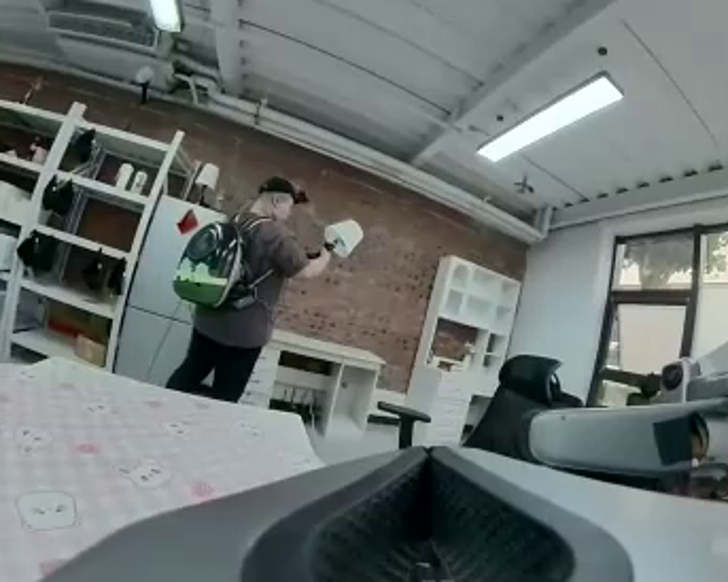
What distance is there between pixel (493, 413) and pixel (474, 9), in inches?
Best guess: 86.4 in.
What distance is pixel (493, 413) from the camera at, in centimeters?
Roughly 126.4 cm from the viewpoint.
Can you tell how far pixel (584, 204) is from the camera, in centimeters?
Depth: 297.2 cm.
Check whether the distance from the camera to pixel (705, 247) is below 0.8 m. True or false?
False.
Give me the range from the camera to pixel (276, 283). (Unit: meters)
Roughly 1.731 m from the viewpoint.
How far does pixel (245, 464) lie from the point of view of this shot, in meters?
It's about 0.573 m away.
